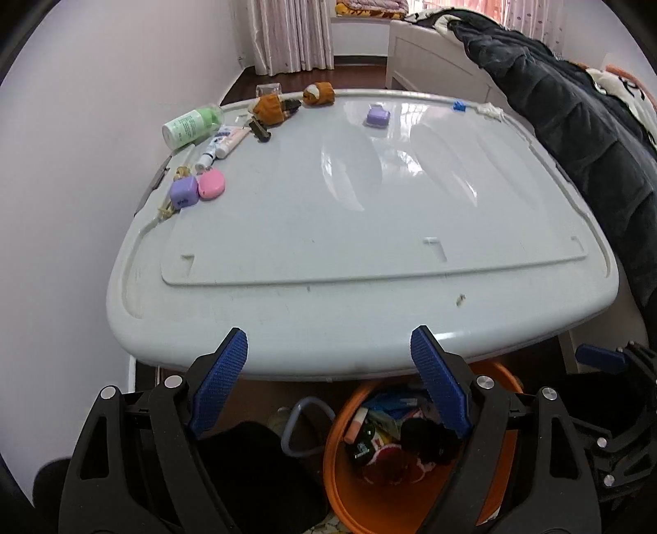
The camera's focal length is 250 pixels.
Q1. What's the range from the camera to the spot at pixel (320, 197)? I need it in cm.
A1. 24.7 cm.

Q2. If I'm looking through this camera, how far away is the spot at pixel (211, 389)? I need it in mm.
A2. 73 mm.

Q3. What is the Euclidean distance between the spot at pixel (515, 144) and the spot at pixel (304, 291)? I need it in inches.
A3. 17.2 in.

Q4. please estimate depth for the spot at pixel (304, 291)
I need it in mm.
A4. 194 mm.

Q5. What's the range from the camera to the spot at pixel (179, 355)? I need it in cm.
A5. 16.6 cm.

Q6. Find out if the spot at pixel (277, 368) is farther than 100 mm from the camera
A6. Yep.

